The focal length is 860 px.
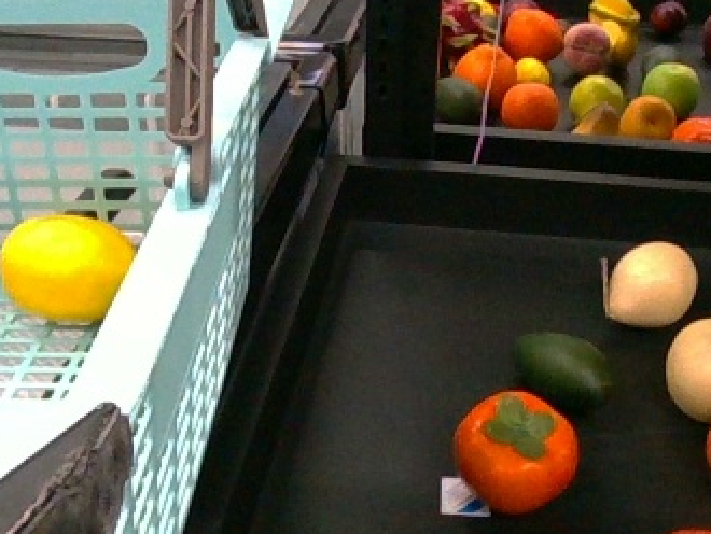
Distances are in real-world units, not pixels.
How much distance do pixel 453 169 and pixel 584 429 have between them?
34.1cm

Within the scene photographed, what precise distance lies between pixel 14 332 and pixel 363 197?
48.2cm

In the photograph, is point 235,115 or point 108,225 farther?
point 108,225

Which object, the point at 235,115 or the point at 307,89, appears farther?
the point at 307,89

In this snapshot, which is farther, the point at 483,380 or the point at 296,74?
the point at 296,74

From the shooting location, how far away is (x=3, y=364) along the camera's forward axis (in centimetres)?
50.0

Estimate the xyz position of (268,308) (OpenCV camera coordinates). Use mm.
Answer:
(-70, 34, 707)

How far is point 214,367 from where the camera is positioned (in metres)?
0.432

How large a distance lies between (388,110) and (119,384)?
0.745m

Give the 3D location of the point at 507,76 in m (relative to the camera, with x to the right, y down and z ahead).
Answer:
(0.215, -0.270, 1.203)

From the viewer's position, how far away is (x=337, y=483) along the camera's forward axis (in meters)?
0.637

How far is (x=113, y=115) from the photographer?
0.510 metres

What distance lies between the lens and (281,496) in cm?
62.7

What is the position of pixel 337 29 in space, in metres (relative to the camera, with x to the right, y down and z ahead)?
(-0.021, -0.289, 1.043)

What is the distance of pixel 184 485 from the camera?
370 mm

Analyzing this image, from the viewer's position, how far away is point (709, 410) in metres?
0.662

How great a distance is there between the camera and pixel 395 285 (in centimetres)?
85.7

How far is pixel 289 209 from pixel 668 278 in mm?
349

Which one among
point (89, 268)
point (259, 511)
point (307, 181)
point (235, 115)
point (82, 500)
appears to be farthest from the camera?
point (307, 181)

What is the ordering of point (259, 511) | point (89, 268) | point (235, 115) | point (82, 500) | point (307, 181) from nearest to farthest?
point (82, 500) < point (235, 115) < point (89, 268) < point (259, 511) < point (307, 181)

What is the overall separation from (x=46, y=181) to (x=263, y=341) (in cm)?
21.2

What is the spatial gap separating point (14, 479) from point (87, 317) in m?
0.439

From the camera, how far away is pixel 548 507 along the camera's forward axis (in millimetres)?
616
